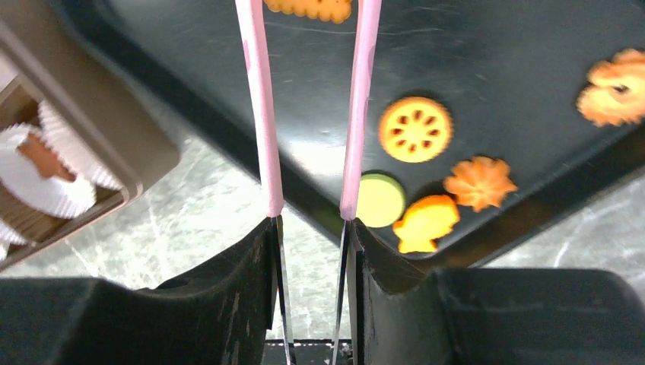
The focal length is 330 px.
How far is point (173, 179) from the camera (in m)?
0.287
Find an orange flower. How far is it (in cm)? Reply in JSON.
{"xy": [479, 182], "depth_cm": 22.1}
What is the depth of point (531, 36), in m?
0.183
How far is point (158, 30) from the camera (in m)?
0.221
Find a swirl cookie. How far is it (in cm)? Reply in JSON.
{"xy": [615, 77], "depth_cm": 18.0}
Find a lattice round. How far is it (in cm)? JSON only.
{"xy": [414, 130], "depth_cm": 21.5}
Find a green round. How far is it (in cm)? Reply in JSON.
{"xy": [379, 199], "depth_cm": 24.6}
